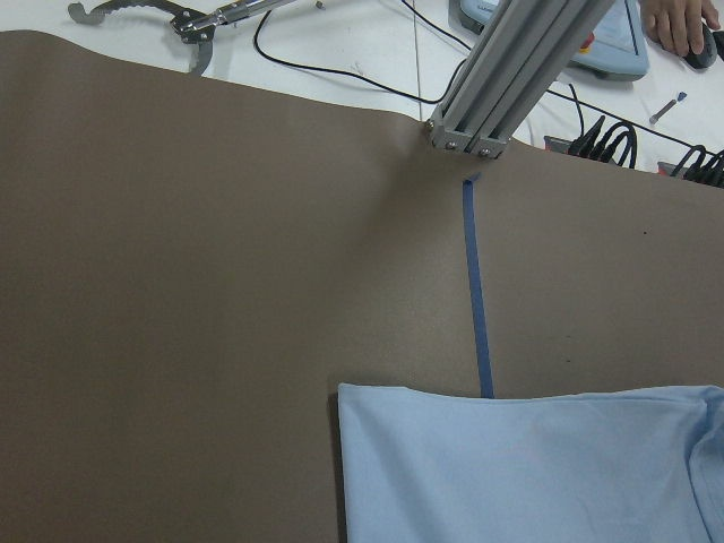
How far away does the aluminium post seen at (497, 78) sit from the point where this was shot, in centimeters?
40.3 cm

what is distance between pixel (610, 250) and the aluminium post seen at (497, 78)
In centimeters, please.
19.1 cm

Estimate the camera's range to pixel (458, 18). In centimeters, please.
74.7 cm

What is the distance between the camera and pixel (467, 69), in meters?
0.409 m

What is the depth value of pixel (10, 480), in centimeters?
27.8 cm

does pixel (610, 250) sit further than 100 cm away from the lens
nope

